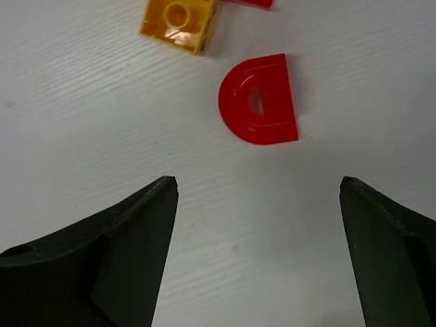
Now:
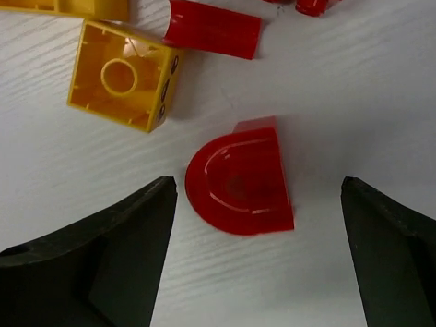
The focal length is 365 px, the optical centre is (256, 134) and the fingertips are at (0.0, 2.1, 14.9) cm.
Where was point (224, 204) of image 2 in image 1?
[246, 118]
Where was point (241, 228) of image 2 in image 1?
[258, 138]
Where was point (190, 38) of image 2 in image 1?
out of view
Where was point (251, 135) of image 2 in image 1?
[267, 61]
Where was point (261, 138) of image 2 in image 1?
[275, 63]
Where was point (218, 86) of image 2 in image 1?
[243, 31]
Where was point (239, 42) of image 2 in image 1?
out of view
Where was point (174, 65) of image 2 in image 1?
[215, 9]
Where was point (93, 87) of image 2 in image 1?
[158, 22]
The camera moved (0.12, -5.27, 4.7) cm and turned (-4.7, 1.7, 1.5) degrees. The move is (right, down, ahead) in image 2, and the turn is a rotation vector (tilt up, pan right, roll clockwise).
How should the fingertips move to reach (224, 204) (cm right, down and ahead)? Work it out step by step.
Match in image 1: (246, 118)
Lens distortion: small
With the camera's turn undone = (246, 118) rotated by (4.7, -1.7, -1.5) degrees = (234, 88)
Shift in y = 88 - 204 = -116 px
Pixels from centre = 88 - 134 = -46 px
Depth = (focal length * move down - pixels from centre * move ahead) / shift = (365 * (-5.27) - (-46) * 4.7) / (-116) = (-1923.55 - (-216.2)) / (-116) = -1707.35 / (-116) = 14.7 cm
Right of the camera = (x - centre x) * depth / focal length = (224 - 256) * 14.7 / 365 = -1.3 cm
Down from the camera = (y - centre y) * depth / focal length = (204 - 134) * 14.7 / 365 = 2.8 cm
From the fingertips = (right, down, depth) - fingertips = (-1.3, 2.8, 14.7) - (0.0, 2.1, 14.9) = (-1.3, 0.7, -0.2) cm
Is that point where the fingertips would close? yes
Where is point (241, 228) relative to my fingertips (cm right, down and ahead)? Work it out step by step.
Match in image 1: (258, 138)
Lens distortion: small
With the camera's turn undone = (258, 138) rotated by (4.7, -1.7, -1.5) degrees = (247, 108)
Shift in y = 108 - 228 = -120 px
Pixels from centre = 108 - 134 = -26 px
Depth = (focal length * move down - pixels from centre * move ahead) / shift = (365 * (-5.27) - (-26) * 4.7) / (-120) = (-1923.55 - (-122.2)) / (-120) = -1801.35 / (-120) = 15.0 cm
Right of the camera = (x - centre x) * depth / focal length = (241 - 256) * 15.0 / 365 = -0.6 cm
Down from the camera = (y - centre y) * depth / focal length = (228 - 134) * 15.0 / 365 = 3.9 cm
From the fingertips = (right, down, depth) - fingertips = (-0.6, 3.9, 15.0) - (0.0, 2.1, 14.9) = (-0.6, 1.8, 0.1) cm
Is that point where the fingertips would close? maybe
